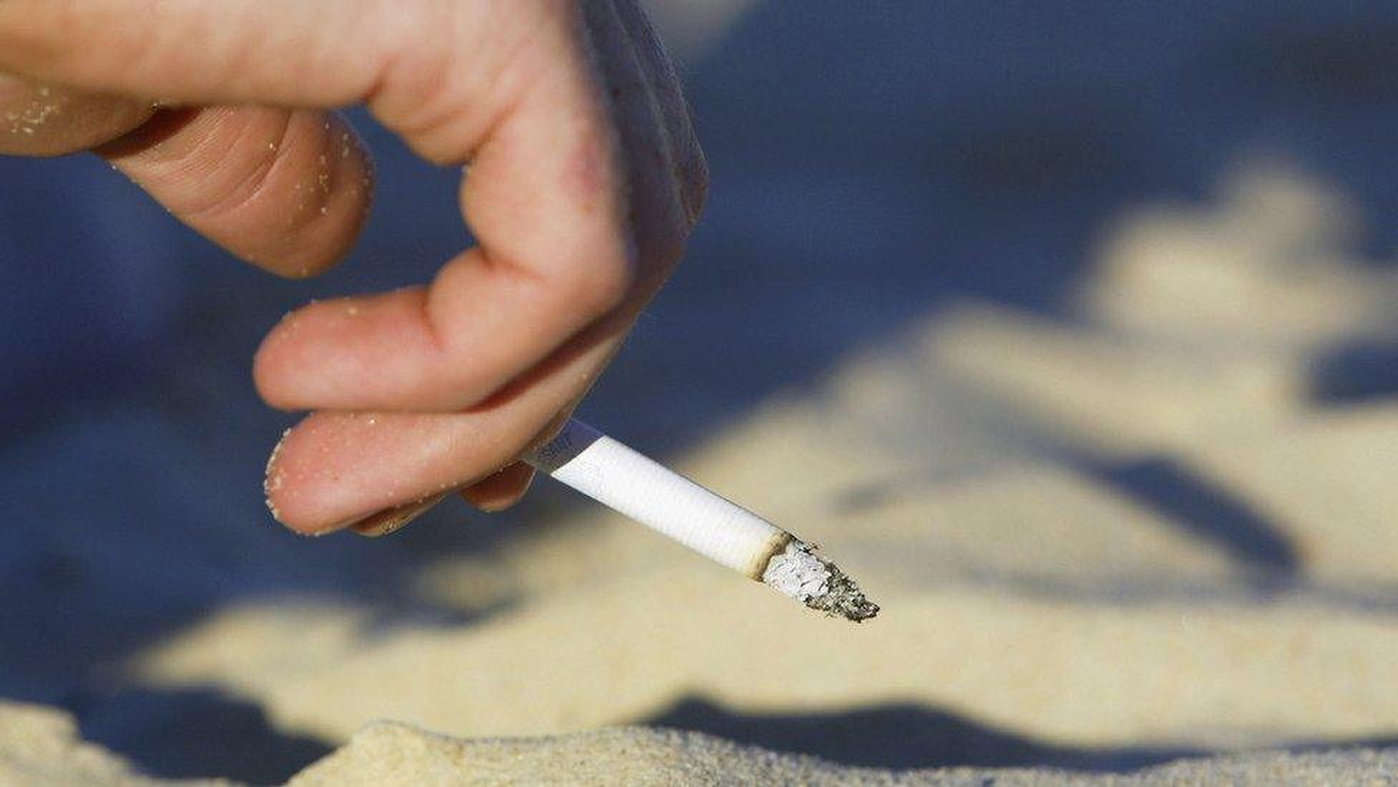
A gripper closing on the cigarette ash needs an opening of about 0.8 centimeters.
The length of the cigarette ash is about 1.9 centimeters.
